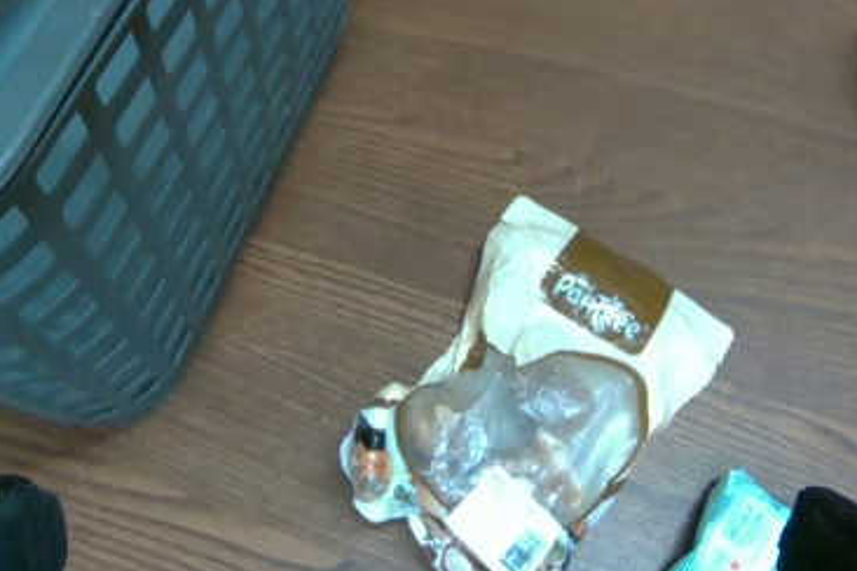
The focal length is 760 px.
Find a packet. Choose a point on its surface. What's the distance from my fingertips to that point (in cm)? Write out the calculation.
Where the fingertips would meet: pixel (407, 521), depth ≈ 9.5 cm
Packet: pixel (488, 452), depth ≈ 38.6 cm
Forward = object depth - fingertip depth = 38.6 - 9.5 = 29.1 cm
Right of the fingertips ≈ 3.8 cm
Down from the fingertips ≈ 6.8 cm
Total distance = sqrt(forward^2 + right^2 + down^2) = sqrt(29.1^2 + 3.8^2 + 6.8^2) = 30.1 cm
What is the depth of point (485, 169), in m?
0.517
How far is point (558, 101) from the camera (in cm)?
54.4
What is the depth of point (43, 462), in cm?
42.6
